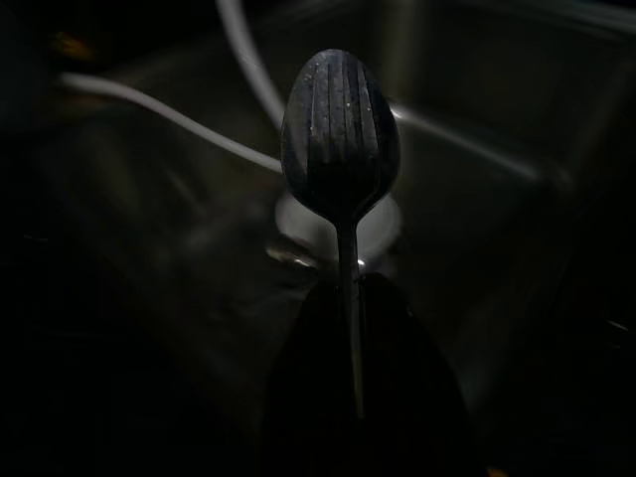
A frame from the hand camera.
Input: From the camera, how far is the point at (286, 153)?
Output: approx. 13 centimetres
Input: Figure out whether the dark spoon at (340, 130) or the point at (215, 242) is nearer the camera.
Output: the dark spoon at (340, 130)
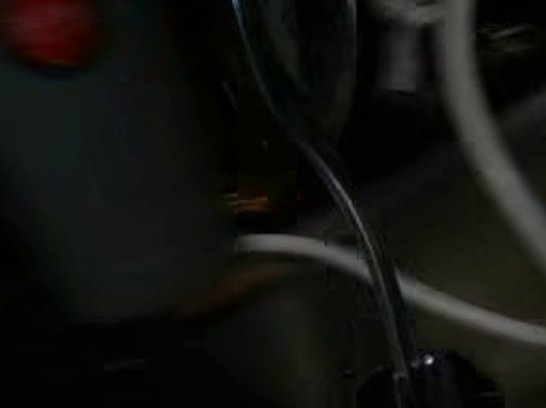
Input: From the camera, how far is the point at (413, 401)?
Output: approx. 9 centimetres
Input: Figure out whether the point at (472, 369) or the point at (155, 15) is nearer the camera.
Output: the point at (472, 369)
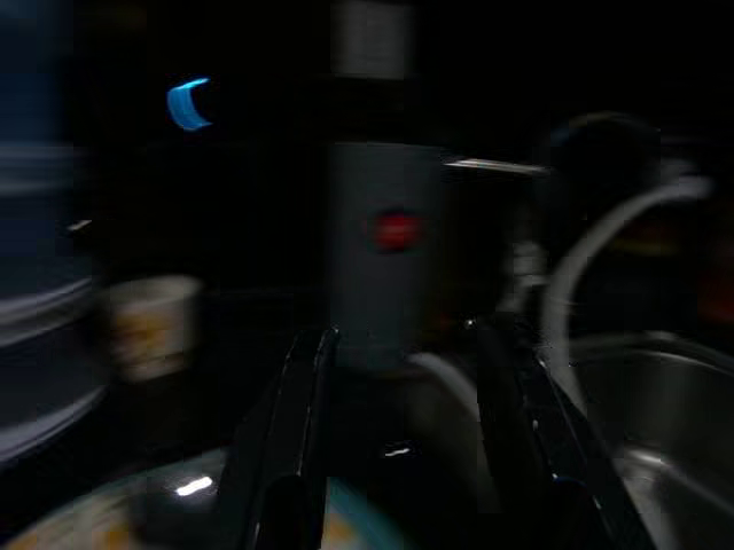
Input: From the camera, how far is the small cream-coloured cup at (149, 323)?
Output: approx. 45 centimetres
Input: Figure out whether the point at (694, 354) or the point at (618, 490) is nearer the camera.
Output: the point at (618, 490)
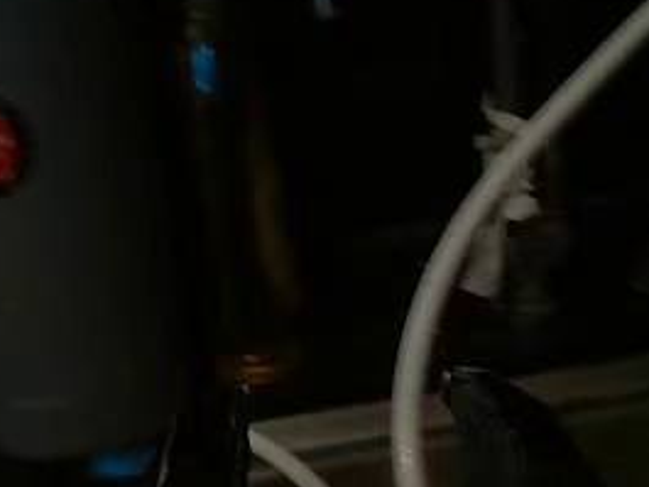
Input: From the camera, how far is the grey canister at (42, 231)?
Output: approx. 44 centimetres
Input: Figure out whether the point at (67, 160) or the point at (554, 265) is nearer the camera.
Output: the point at (67, 160)
